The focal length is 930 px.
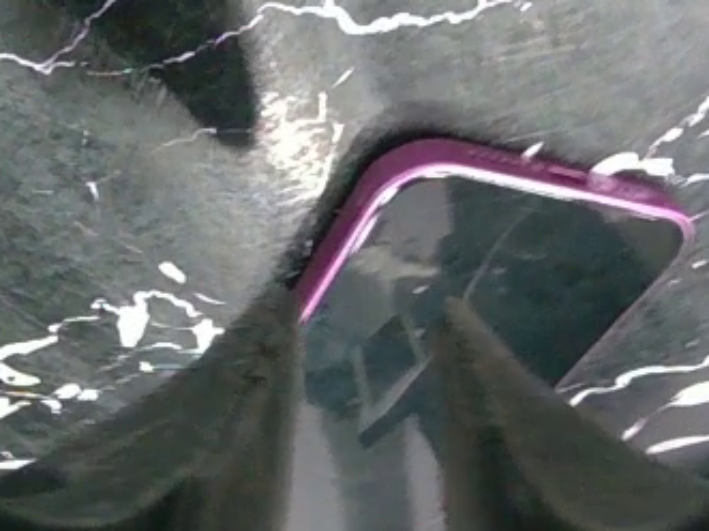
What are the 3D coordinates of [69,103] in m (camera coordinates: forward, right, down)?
(0.136, -0.042, -0.024)

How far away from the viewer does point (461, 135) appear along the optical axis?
0.157 meters

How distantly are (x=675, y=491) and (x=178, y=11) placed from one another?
9.2 cm

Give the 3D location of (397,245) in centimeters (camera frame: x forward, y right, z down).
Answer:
(17.0, 0.8, -0.4)

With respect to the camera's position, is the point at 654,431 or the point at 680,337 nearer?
the point at 680,337

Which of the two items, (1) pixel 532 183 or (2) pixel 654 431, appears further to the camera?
(2) pixel 654 431

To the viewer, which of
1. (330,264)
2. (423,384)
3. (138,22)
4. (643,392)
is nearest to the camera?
(138,22)

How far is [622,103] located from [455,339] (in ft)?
0.208

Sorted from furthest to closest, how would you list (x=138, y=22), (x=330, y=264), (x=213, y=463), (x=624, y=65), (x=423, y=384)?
(x=423, y=384) > (x=330, y=264) > (x=624, y=65) > (x=138, y=22) > (x=213, y=463)

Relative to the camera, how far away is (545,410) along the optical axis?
95 mm

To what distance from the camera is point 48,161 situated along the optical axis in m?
0.145

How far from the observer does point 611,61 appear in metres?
0.150

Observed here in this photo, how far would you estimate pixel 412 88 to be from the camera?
147 mm

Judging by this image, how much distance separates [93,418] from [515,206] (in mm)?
101

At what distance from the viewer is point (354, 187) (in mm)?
161

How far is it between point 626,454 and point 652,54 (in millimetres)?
88

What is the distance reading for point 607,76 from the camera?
0.499 feet

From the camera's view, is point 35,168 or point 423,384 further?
point 423,384

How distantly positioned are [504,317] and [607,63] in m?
0.063

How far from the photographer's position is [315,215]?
0.166 meters

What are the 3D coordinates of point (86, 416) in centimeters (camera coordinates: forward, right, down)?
(20.1, -5.7, 3.2)

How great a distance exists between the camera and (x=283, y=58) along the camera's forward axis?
0.137 metres

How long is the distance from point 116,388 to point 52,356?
0.057 feet
